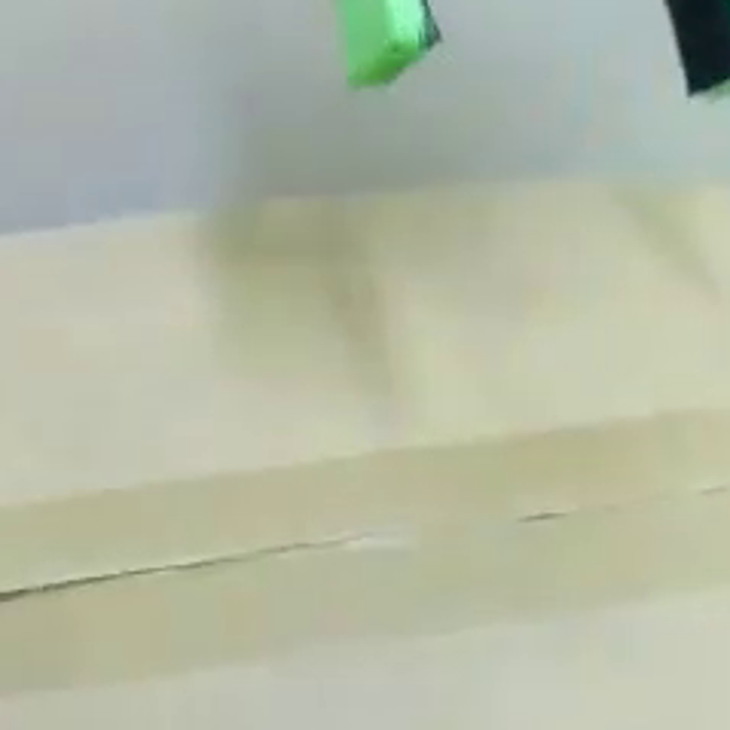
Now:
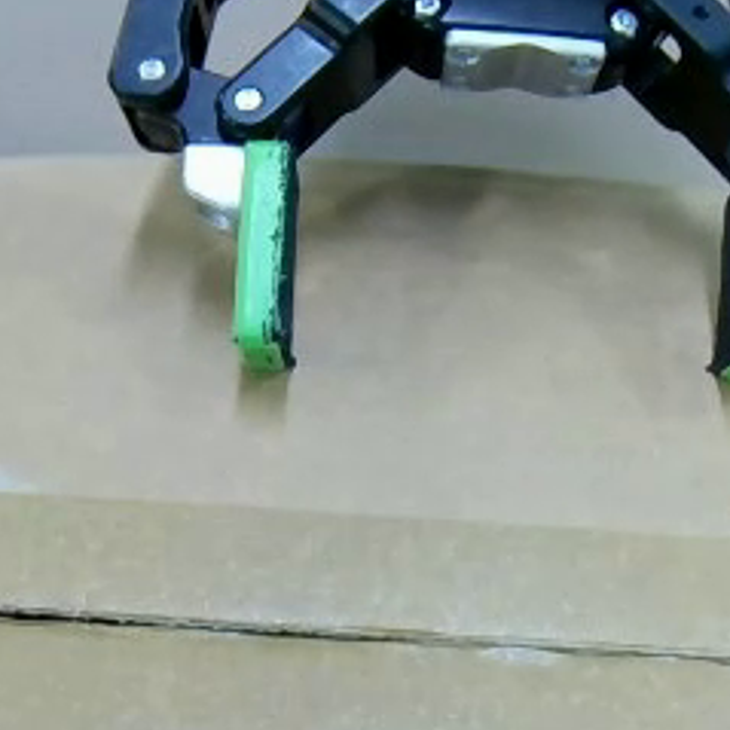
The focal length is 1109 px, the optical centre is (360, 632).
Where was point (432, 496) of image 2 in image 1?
[286, 452]
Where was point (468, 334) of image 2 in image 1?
[287, 327]
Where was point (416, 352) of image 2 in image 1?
[250, 349]
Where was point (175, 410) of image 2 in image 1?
[75, 426]
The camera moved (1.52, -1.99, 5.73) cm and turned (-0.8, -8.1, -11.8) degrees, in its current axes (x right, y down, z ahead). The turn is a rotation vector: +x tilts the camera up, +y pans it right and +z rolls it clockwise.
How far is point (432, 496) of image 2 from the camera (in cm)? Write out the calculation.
In image 1: (286, 452)
Lens distortion: small
Without the rotation = (286, 452) rotated by (0.8, 8.1, 11.8) degrees = (482, 440)
Disparity in y = 440 - 496 = -56 px
Pixels from centre = 440 - 632 = -192 px
Depth = (focal length × move down - pixels from centre × move ahead) / disparity = (1109 × (-1.99) - (-192) × 5.73) / (-56) = (-2206.91 - (-1100.16)) / (-56) = -1106.75 / (-56) = 19.8 cm
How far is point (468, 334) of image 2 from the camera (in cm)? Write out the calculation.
In image 1: (287, 327)
Lens distortion: too large to triangulate
Depth ≈ 22.0 cm
